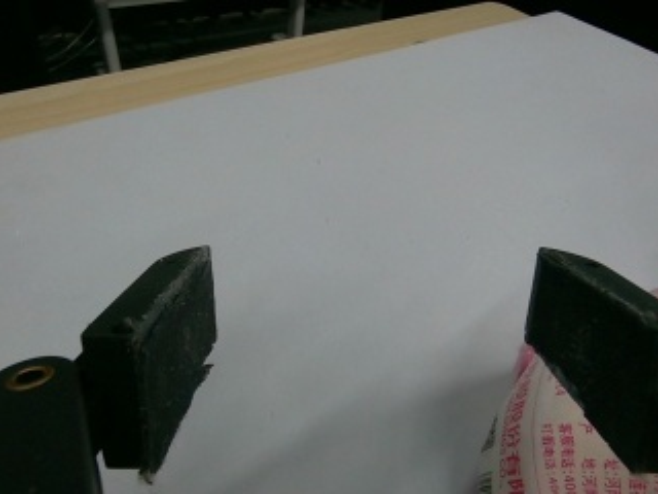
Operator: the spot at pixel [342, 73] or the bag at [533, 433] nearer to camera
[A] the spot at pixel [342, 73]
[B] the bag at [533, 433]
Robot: B
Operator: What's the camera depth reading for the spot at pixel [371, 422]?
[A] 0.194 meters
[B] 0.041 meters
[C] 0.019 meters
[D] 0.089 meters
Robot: A
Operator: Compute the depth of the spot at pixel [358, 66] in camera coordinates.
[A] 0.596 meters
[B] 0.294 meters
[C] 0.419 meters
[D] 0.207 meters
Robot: C
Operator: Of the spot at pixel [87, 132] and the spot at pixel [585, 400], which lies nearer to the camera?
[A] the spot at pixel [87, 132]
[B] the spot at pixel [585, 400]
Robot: B
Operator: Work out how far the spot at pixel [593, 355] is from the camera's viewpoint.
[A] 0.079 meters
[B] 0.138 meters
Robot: A
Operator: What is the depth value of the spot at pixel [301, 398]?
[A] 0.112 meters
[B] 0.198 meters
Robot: B
